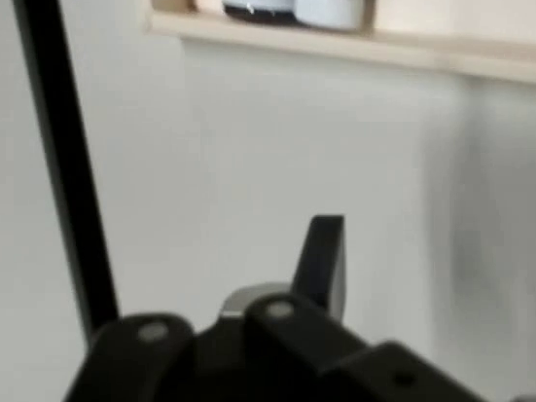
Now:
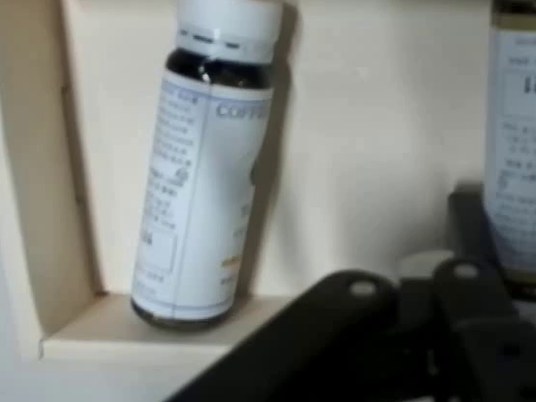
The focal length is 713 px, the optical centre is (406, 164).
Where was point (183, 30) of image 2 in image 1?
out of view
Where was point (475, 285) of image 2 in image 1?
on the gripper
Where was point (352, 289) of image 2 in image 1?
on the gripper
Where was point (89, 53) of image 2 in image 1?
out of view
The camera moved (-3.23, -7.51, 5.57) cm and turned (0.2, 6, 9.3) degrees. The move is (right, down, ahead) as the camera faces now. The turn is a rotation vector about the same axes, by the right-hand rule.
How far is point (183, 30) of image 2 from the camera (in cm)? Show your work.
Match in image 1: out of view, so can't triangulate
Depth by eye ~ 15.2 cm
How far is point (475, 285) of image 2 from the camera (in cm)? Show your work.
Match in image 1: it moves with the camera, so can't triangulate
Depth by eye ~ 12.3 cm
